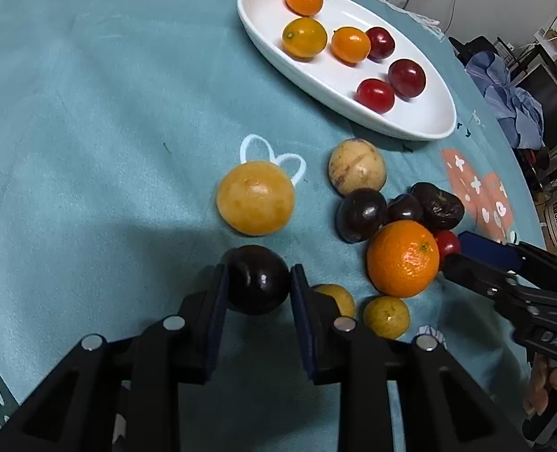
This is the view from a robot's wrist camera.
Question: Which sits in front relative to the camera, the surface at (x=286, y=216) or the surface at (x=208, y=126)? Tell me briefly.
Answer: The surface at (x=286, y=216).

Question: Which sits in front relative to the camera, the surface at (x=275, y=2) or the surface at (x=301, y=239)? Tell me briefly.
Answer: The surface at (x=301, y=239).

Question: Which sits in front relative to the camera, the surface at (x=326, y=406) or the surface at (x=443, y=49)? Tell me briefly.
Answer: The surface at (x=326, y=406).

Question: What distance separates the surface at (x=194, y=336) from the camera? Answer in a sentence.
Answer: It's about 7.6cm away.

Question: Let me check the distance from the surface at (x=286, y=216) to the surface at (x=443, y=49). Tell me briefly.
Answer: About 54.8cm apart.

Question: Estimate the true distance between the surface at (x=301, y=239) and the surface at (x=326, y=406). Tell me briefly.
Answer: Just about 9.6cm.

